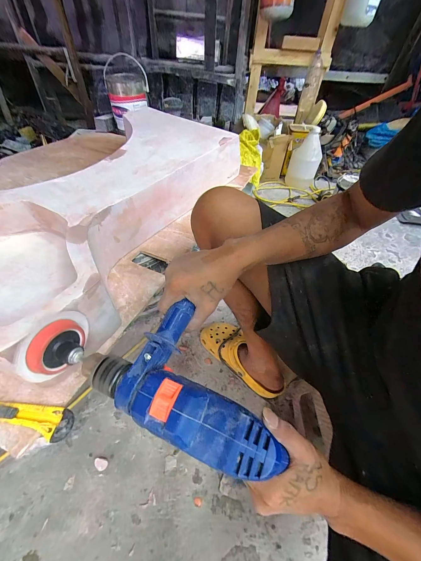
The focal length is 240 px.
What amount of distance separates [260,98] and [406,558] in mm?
2662

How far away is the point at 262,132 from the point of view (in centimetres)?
134.5

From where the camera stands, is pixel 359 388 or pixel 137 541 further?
pixel 137 541

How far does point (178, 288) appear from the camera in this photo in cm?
29.1

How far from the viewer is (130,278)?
0.51 m

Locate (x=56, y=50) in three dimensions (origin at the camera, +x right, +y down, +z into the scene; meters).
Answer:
(-0.735, -1.097, 1.120)

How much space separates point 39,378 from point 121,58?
1.31 m

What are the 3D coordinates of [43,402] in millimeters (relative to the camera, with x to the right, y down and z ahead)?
(-246, 181, 348)

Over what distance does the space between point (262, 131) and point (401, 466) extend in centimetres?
150.6

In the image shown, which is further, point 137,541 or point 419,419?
point 137,541

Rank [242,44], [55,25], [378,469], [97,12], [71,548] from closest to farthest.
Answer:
1. [378,469]
2. [71,548]
3. [97,12]
4. [55,25]
5. [242,44]

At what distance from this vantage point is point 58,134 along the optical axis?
1256mm

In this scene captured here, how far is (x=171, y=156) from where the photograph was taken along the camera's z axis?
1.901 ft

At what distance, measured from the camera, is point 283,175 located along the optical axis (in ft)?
4.45

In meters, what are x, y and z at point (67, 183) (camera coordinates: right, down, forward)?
(-0.301, -0.203, 0.495)

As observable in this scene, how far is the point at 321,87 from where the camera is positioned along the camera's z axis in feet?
4.57

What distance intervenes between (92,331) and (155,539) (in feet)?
1.43

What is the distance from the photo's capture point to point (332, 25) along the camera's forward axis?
4.035 ft

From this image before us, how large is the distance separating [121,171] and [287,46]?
1449mm

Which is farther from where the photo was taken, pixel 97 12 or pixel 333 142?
pixel 333 142

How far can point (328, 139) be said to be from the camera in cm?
148.2

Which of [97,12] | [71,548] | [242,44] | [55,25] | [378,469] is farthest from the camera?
[242,44]

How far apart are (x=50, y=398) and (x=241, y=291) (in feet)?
1.14
